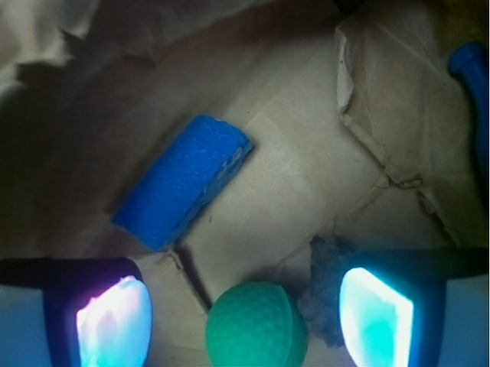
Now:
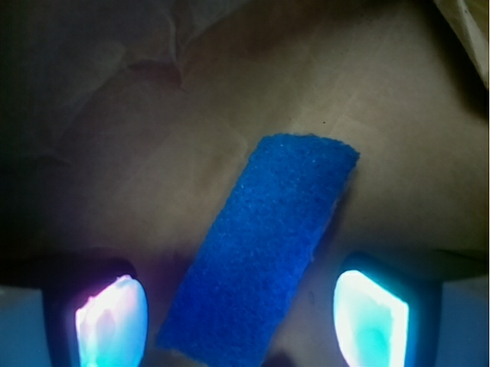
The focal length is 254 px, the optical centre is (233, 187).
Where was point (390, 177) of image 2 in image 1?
[275, 159]
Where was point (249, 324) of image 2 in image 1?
[163, 219]
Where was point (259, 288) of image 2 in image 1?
[172, 201]
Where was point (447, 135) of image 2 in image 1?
[320, 141]
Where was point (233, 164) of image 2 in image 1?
[184, 126]
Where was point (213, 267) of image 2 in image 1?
[151, 184]
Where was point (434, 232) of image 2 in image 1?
[289, 198]
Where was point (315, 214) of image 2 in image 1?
[211, 168]
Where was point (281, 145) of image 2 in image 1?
[205, 123]
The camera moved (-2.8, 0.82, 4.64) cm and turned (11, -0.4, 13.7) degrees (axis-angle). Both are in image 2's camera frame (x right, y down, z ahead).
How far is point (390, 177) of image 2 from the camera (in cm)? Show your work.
Match in image 1: (275, 159)
Lens distortion: too large to triangulate
Estimated depth: about 7.5 cm
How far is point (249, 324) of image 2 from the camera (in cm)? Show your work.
Match in image 1: (163, 219)
Lens distortion: small
With the camera's turn undone = (163, 219) rotated by (-11, 0.4, -13.7) degrees = (177, 286)
Shift in x = 177 - 249 = -72 px
Pixels from centre = 177 - 233 = -56 px
Depth = (focal length * move right - pixels from centre * move ahead) / shift = (254 * (-2.8) - (-56) * 4.64) / (-72) = (-711.2 - (-259.84)) / (-72) = -451.36 / (-72) = 6.3 cm
